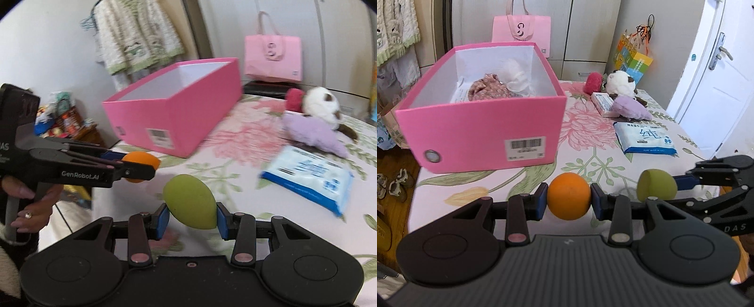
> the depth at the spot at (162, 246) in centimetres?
18.6 centimeters
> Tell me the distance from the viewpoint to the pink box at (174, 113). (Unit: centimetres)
24.3 centimeters
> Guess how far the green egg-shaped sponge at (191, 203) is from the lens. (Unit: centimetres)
12.9 centimeters
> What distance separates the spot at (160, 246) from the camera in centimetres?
18.7 centimeters
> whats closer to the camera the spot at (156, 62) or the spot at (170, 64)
the spot at (156, 62)
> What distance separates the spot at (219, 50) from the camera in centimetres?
92.6 centimeters
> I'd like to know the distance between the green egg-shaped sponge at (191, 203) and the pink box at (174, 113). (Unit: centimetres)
15.6 centimeters
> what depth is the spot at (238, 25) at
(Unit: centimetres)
74.6 centimeters
